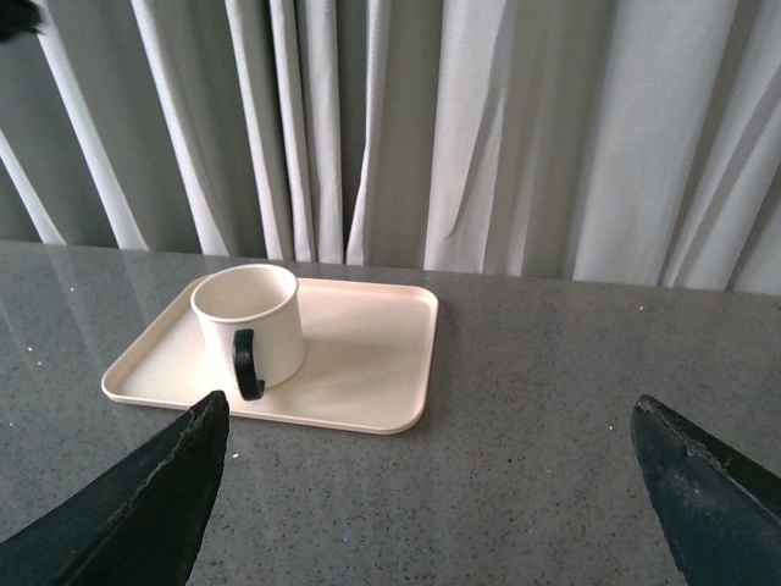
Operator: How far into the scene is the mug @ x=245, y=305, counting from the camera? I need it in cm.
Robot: 49.1 cm
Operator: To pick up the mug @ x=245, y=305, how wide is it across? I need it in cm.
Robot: 8.6 cm
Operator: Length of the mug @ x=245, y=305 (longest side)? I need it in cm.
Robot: 12.2 cm
